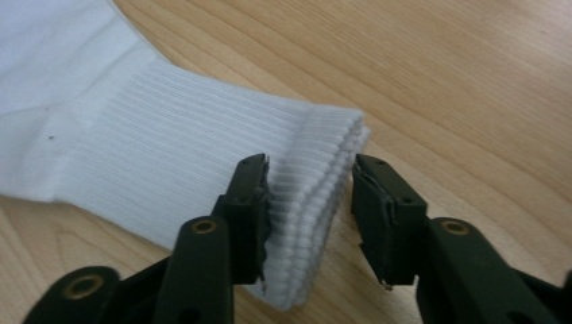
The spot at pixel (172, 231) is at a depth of 10 cm.
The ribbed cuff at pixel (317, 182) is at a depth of 9 cm.
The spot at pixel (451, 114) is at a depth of 13 cm.
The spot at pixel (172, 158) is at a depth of 11 cm.
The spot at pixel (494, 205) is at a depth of 11 cm.
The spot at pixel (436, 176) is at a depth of 12 cm.
